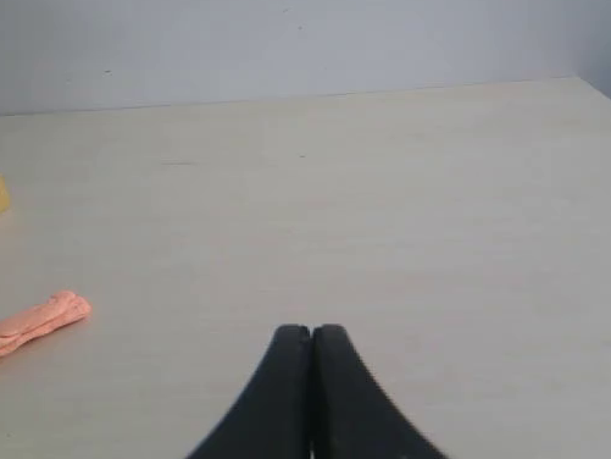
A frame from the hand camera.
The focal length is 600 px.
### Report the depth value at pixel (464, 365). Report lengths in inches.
13.7in

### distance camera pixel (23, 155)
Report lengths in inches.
22.3in

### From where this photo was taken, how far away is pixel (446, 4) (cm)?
63.2cm

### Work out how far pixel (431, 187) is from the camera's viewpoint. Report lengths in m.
0.505m

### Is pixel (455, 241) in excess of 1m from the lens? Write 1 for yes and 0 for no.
0

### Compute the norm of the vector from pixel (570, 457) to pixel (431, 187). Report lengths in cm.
25.3cm

